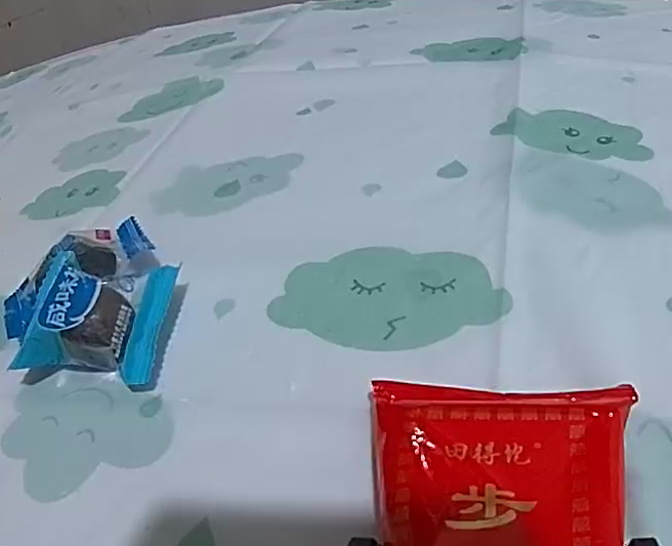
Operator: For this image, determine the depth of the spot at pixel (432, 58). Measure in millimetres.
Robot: 336
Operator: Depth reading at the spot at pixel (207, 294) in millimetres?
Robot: 207
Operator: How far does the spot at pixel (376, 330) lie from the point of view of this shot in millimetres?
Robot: 177
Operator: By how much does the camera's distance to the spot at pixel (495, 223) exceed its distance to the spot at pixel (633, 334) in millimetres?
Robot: 49
